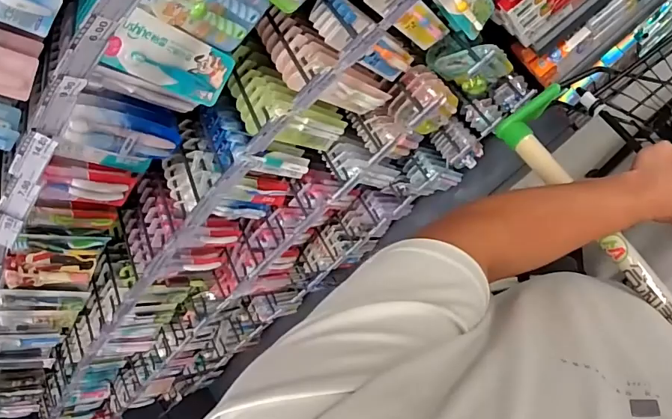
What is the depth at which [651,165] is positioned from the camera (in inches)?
15.89

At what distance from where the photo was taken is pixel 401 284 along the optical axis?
0.878ft

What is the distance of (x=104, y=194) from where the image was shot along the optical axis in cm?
70.1

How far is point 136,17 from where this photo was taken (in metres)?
0.46

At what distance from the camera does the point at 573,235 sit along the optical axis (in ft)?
1.22

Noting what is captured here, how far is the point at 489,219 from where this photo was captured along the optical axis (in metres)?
0.34

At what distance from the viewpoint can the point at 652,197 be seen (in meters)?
0.38

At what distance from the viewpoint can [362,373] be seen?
0.19 m

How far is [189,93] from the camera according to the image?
0.58m
